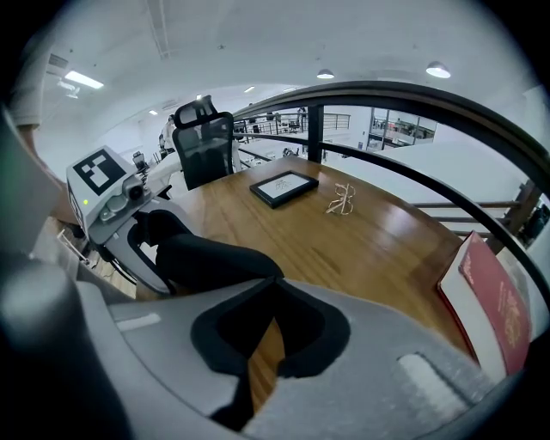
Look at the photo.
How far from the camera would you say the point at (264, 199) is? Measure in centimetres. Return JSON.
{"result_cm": 29.2}
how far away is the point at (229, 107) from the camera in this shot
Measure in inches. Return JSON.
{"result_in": 139.5}
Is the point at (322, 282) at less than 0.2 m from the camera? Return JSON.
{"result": true}
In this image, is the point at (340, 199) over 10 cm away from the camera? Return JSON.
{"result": true}
